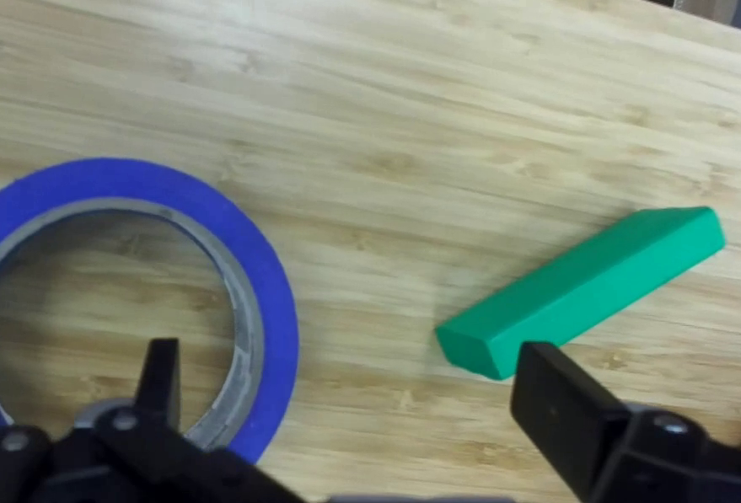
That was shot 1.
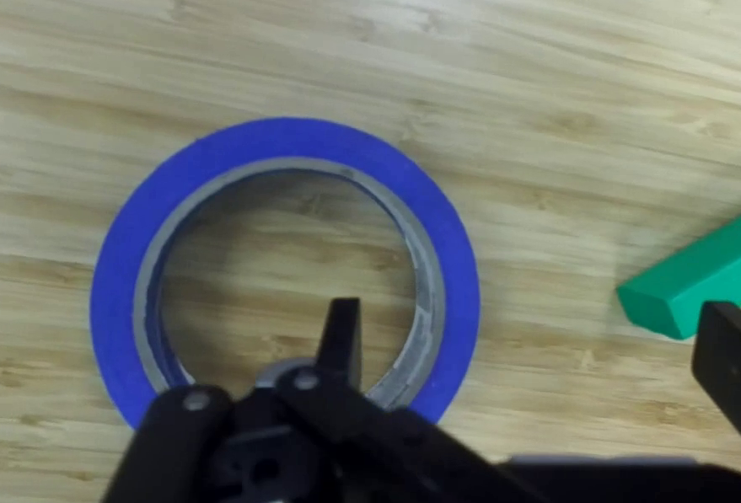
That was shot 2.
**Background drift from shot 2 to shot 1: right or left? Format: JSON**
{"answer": "left"}

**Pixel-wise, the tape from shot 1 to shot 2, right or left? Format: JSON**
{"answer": "right"}

